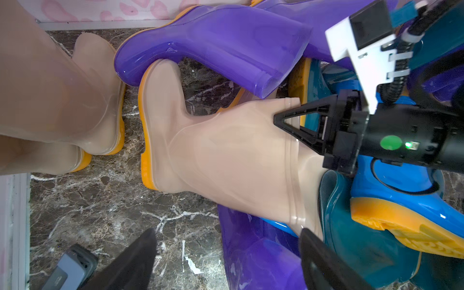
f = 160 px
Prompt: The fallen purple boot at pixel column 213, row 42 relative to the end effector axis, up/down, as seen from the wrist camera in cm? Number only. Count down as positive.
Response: -11.1

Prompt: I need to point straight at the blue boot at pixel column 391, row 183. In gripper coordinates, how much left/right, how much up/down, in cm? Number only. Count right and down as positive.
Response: [25.0, 7.1]

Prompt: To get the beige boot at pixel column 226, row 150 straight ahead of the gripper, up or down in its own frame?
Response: down

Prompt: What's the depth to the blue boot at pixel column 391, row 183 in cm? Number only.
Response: 24.4

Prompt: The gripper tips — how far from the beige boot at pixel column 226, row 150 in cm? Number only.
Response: 16.4

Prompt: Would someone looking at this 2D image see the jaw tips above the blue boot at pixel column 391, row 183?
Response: no

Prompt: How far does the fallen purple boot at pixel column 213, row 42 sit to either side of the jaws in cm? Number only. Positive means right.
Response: -2.5

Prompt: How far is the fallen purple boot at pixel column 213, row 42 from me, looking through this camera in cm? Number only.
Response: 30.9

